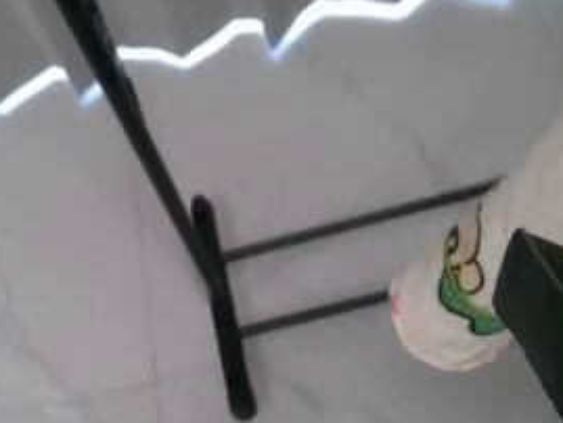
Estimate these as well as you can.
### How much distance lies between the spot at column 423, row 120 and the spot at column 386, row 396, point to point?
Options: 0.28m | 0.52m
0.52m

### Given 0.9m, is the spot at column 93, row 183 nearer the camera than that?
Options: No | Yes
No

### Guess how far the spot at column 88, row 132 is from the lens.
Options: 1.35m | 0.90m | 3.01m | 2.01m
1.35m

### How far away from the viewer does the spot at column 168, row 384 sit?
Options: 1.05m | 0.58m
1.05m

